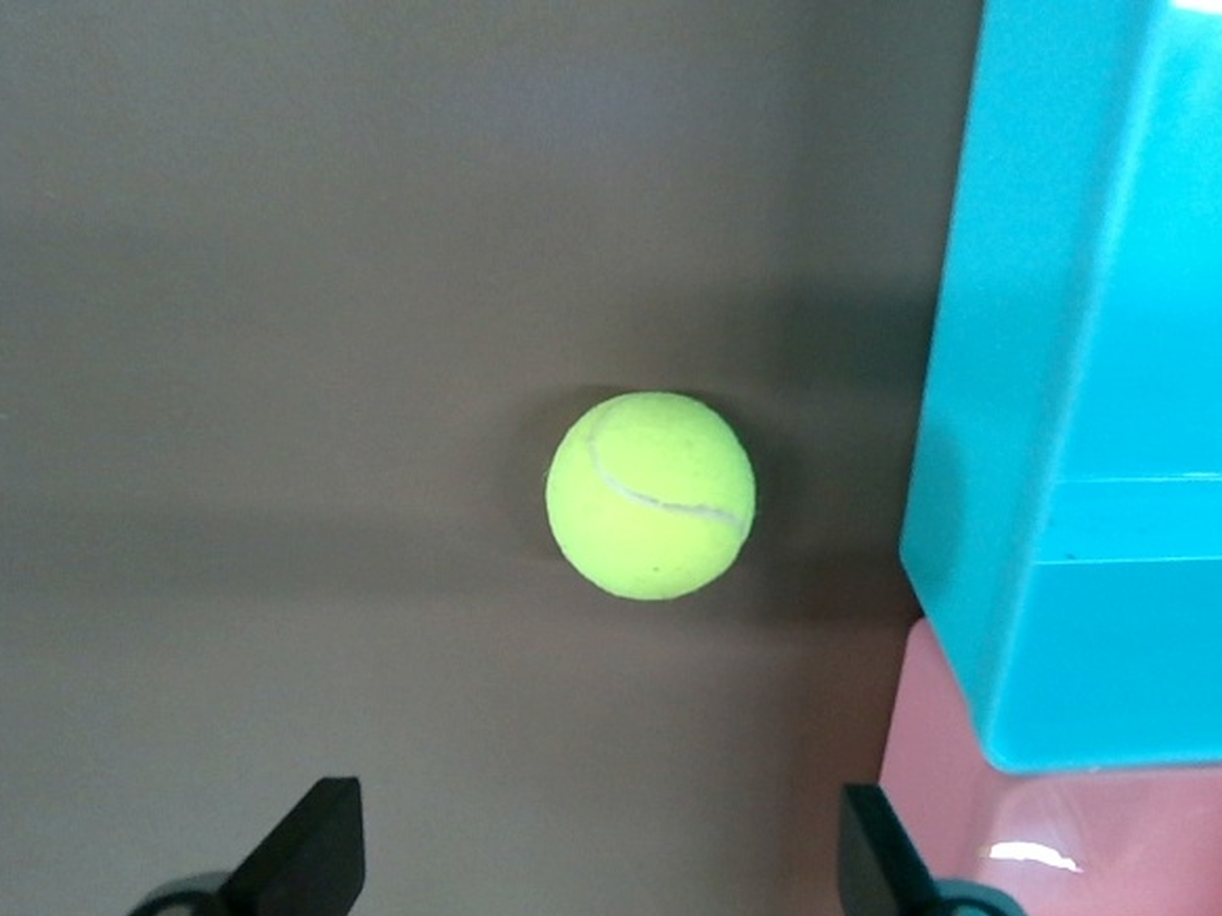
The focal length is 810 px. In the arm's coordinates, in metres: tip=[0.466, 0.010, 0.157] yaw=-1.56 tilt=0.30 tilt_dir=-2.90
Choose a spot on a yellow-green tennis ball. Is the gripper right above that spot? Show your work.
Yellow-green tennis ball: pixel (650, 495)
Where the gripper would land: (599, 571)
Gap right in the picture ≈ 0.016 m
Gap up in the picture ≈ 0.026 m
Picture right, in the arm's axes = (cos(yaw), sin(yaw)) = (cos(-1.56), sin(-1.56)) = (0.011, -1.000)
Picture up, in the arm's axes = (-sin(yaw), cos(yaw)) = (1.000, 0.011)
Move = gap right · picture right + gap up · picture up = 0.016 · (0.011, -1.000) + 0.026 · (1.000, 0.011) = (0.026, -0.016) m
Goal = tip + move = (0.466, 0.010) + (0.026, -0.016) = (0.492, -0.006) m
Distance to move = √(0.026² + (-0.016)²) = 0.031 m
Lined up (within 0.02 m)? 0.031 ≥ 0.02, so no
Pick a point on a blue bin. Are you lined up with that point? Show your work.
Blue bin: pixel (1118, 420)
Where the gripper would land: (599, 571)
Gap right in the picture ≈ 0.199 m
Gap up in the picture ≈ 0.026 m
Picture right, in the arm's axes = (cos(yaw), sin(yaw)) = (cos(-1.56), sin(-1.56)) = (0.011, -1.000)
Picture up, in the arm's axes = (-sin(yaw), cos(yaw)) = (1.000, 0.011)
Move = gap right · picture right + gap up · picture up = 0.199 · (0.011, -1.000) + 0.026 · (1.000, 0.011) = (0.028, -0.199) m
Goal = tip + move = (0.466, 0.010) + (0.028, -0.199) = (0.494, -0.189) m
Distance to move = √(0.028² + (-0.199)²) = 0.201 m
Lined up (within 0.02 m)? 0.201 ≥ 0.02, so no
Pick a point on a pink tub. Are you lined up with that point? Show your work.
Pink tub: pixel (1076, 881)
Where the gripper would land: (599, 571)
Gap right in the picture ≈ 0.230 m
Gap up in the picture ≈ -0.215 m
Picture right, in the arm's axes = (cos(yaw), sin(yaw)) = (cos(-1.56), sin(-1.56)) = (0.011, -1.000)
Picture up, in the arm's axes = (-sin(yaw), cos(yaw)) = (1.000, 0.011)
Move = gap right · picture right + gap up · picture up = 0.230 · (0.011, -1.000) + (-0.215) · (1.000, 0.011) = (-0.212, -0.232) m
Goal = tip + move = (0.466, 0.010) + (-0.212, -0.232) = (0.254, -0.222) m
Distance to move = √((-0.212)² + (-0.232)²) = 0.314 m
Lined up (within 0.02 m)? 0.314 ≥ 0.02, so no
